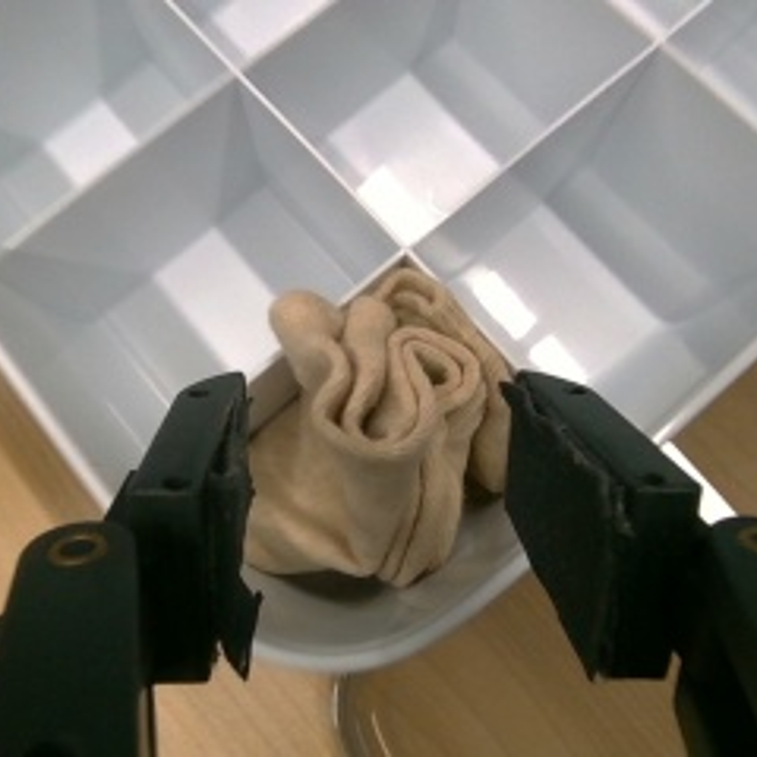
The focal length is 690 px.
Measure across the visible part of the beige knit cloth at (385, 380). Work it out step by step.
True span ≈ 6.6 cm
Endpoints: (365, 575), (397, 271)
Span in pixels = √((397 − 365)² + (575 − 271)²) = 306 px
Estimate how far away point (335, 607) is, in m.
0.152
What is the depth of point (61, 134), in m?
0.226
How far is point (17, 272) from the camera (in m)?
0.167
